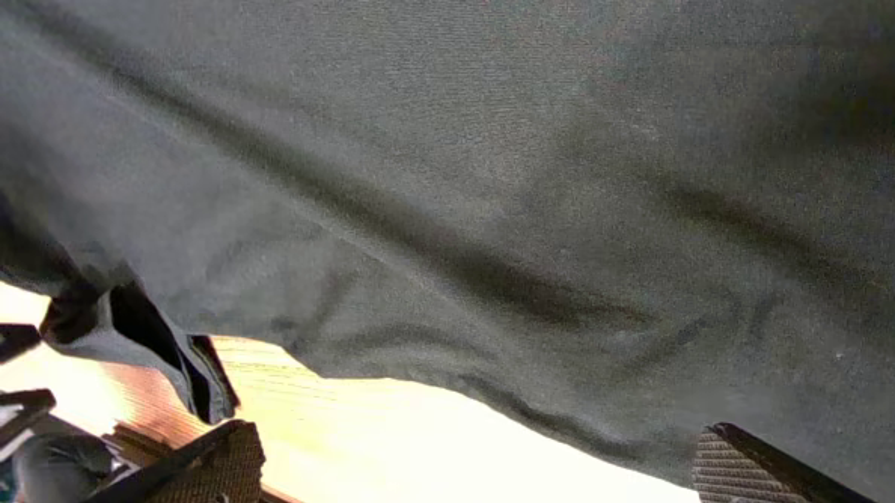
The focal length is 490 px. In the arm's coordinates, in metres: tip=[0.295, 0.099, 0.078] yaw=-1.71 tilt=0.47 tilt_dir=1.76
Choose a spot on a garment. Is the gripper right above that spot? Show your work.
Garment: pixel (588, 211)
Where the gripper would land: (594, 245)
Error right in the picture ≈ -0.004 m
Error up in the picture ≈ 0.012 m
Picture right, in the arm's axes = (cos(yaw), sin(yaw)) = (cos(-1.71), sin(-1.71)) = (-0.139, -0.990)
Picture up, in the arm's axes = (-sin(yaw), cos(yaw)) = (0.990, -0.139)
Move = error right × picture right + error up × picture up = -0.004 × (-0.139, -0.990) + 0.012 × (0.990, -0.139) = (0.012, 0.002) m
Target = tip + move = (0.295, 0.099) + (0.012, 0.002) = (0.307, 0.101) m
Distance to move = √(0.012² + 0.002²) = 0.012 m
Lined up (within 0.02 m)? 0.012 < 0.02, so yes
